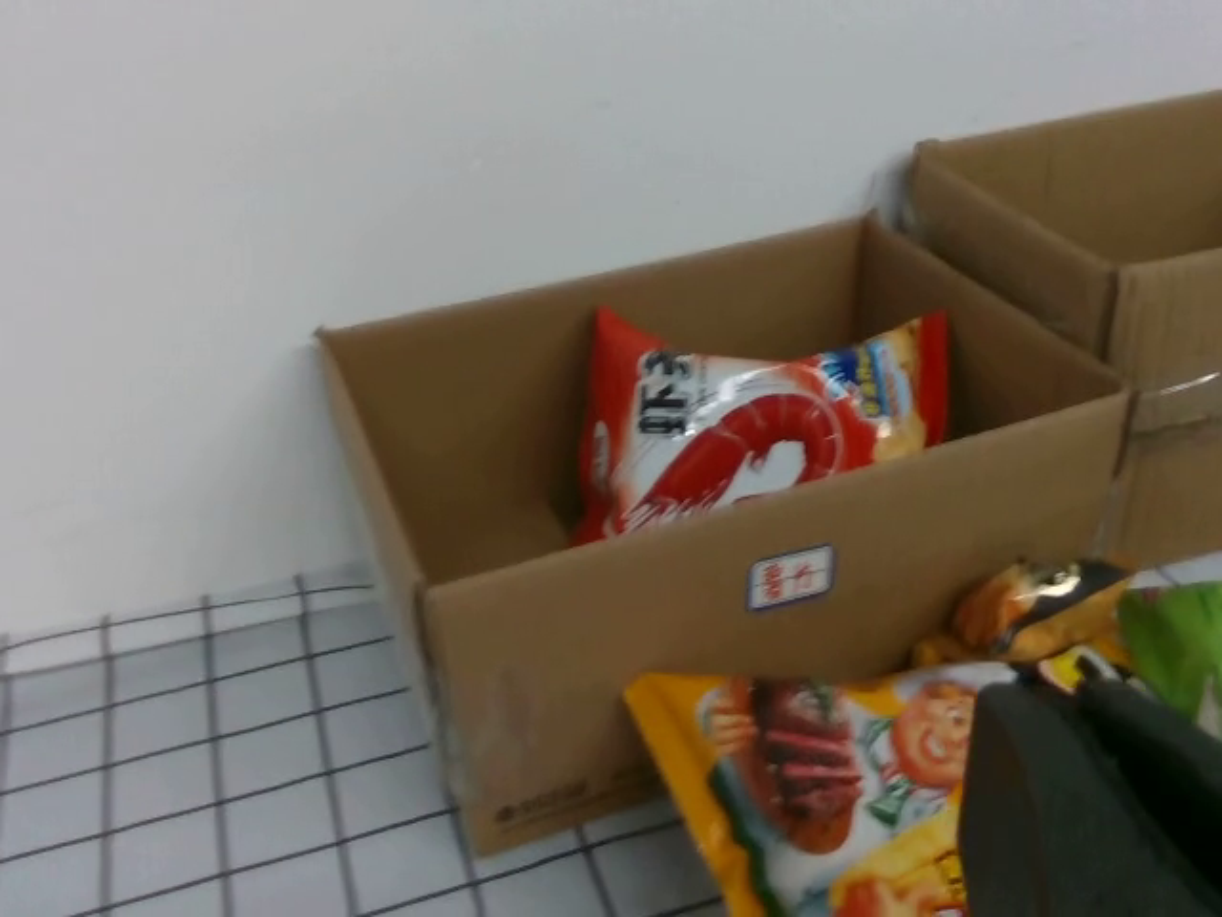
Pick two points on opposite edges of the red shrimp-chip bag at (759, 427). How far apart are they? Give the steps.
True size ≈ 17.4 cm
Edges: (584, 426), (943, 430)
Apparent size = sqrt((943 - 584)^2 + (430 - 426)^2) = 359 px
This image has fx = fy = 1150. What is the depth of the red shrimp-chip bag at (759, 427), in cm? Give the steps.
Distance = focal length * true size / apparent size = 1150 * 17.4 / 359 = 55.7 cm
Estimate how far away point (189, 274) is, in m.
0.51
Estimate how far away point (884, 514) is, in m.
0.44
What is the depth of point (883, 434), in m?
0.54
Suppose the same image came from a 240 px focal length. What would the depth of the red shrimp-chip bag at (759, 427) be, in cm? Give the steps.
Distance = focal length * true size / apparent size = 240 * 17.4 / 359 = 11.6 cm
